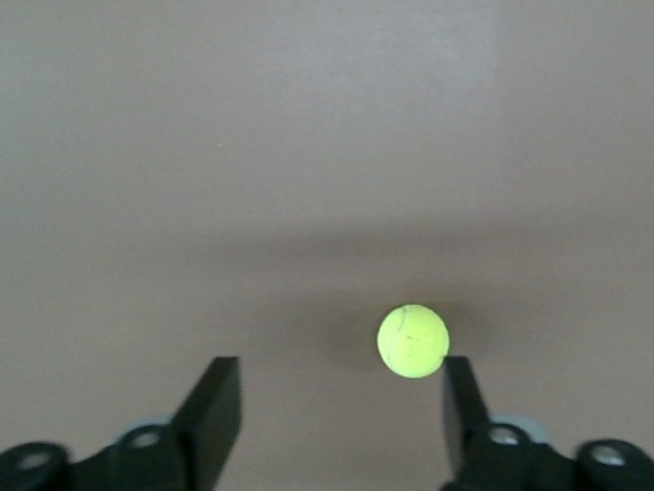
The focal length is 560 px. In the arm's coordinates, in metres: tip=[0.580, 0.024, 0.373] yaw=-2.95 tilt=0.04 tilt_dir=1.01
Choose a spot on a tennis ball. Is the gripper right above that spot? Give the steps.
Tennis ball: at (414, 338)
Going straight down, the gripper lands at: (375, 191)
Offset right in the image ≈ 0.033 m
Offset up in the image ≈ -0.122 m
Image right, in the arm's axes = (cos(yaw), sin(yaw)) = (cos(-2.95), sin(-2.95)) = (-0.982, -0.190)
Image up, in the arm's axes = (-sin(yaw), cos(yaw)) = (0.190, -0.982)
Move = offset right × image right + offset up × image up = 0.033 × (-0.982, -0.190) + (-0.122) × (0.190, -0.982) = (-0.056, 0.114) m
New position = tip + move = (0.580, 0.024) + (-0.056, 0.114) = (0.524, 0.138) m
Length of the move = √((-0.056)² + 0.114²) = 0.127 m
Lined up (within 0.02 m)? 0.127 ≥ 0.02, so no
